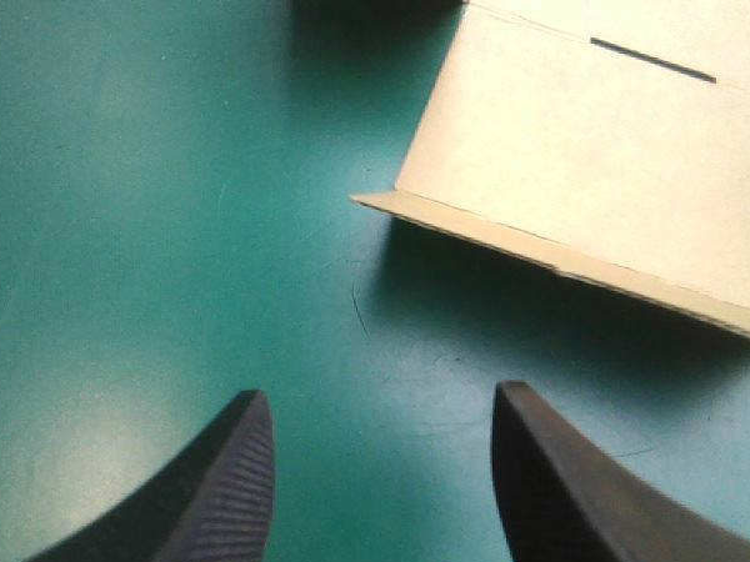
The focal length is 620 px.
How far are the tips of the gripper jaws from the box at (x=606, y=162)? Estimated at 20.0 centimeters.
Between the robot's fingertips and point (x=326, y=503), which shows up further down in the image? In the image, point (x=326, y=503) appears further down.
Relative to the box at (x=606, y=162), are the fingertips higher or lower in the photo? The fingertips are lower in the photo.
